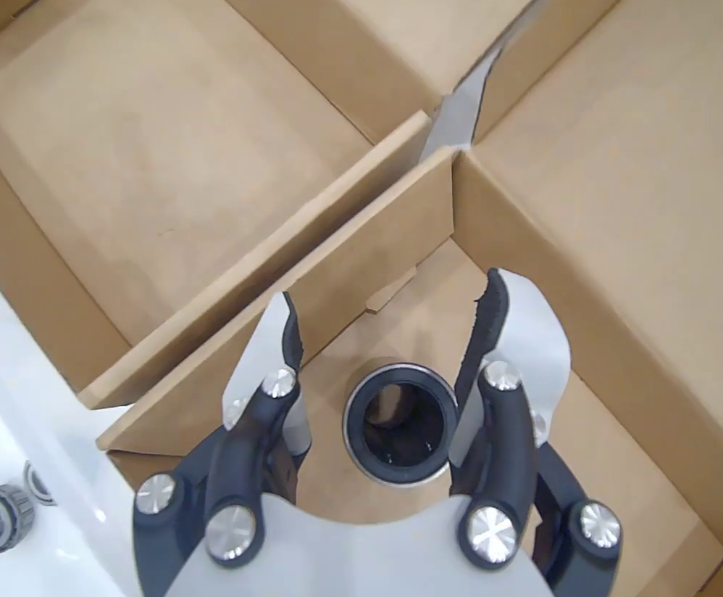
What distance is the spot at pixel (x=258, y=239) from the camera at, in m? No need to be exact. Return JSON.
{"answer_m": 0.22}
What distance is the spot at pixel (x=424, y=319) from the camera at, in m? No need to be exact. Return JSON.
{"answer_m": 0.22}
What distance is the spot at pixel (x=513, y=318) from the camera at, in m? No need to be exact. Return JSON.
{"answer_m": 0.09}
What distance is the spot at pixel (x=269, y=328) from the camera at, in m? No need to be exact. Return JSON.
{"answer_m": 0.11}
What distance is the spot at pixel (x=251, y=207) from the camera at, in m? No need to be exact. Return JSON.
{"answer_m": 0.22}
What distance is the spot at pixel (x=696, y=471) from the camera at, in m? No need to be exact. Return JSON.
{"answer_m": 0.17}
